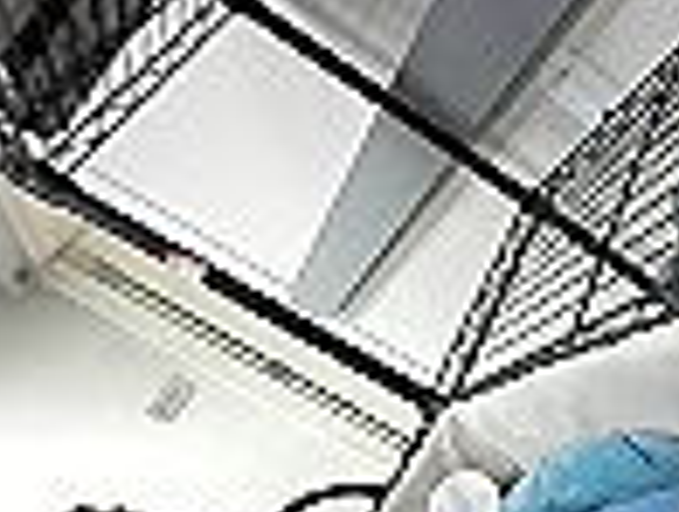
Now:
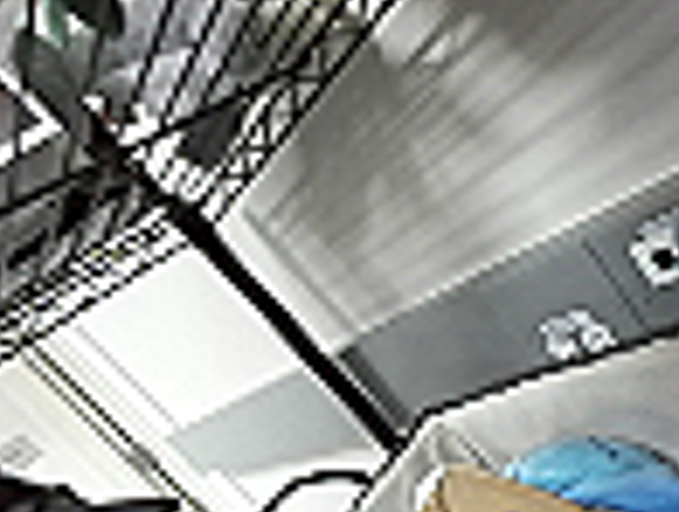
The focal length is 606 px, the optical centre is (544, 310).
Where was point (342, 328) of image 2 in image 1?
[386, 69]
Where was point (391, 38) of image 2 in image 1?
out of view
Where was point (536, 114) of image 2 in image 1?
out of view
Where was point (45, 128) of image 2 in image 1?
out of view
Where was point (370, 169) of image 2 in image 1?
out of view
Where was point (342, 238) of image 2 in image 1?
out of view
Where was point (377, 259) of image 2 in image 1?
out of view
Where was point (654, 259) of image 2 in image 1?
out of view
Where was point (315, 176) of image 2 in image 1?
out of view
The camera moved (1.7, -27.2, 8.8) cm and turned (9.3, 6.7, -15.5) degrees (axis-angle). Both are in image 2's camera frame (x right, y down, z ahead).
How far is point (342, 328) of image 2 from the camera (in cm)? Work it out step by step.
In image 1: (386, 69)
Lens distortion: small
Without the rotation = (386, 69) rotated by (-9.3, -6.7, 15.5) degrees = (376, 129)
Disparity in y = 129 - 328 = -199 px
Pixels from centre = 129 - 310 = -181 px
Depth = (focal length × move down - pixels from centre × move ahead) / disparity = (606 × (-27.2) - (-181) × 8.8) / (-199) = (-16483.2 - (-1592.8)) / (-199) = -14890.4 / (-199) = 74.8 cm
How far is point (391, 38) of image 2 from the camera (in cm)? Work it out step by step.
In image 1: out of view, so can't triangulate
Depth ≈ 45.3 cm
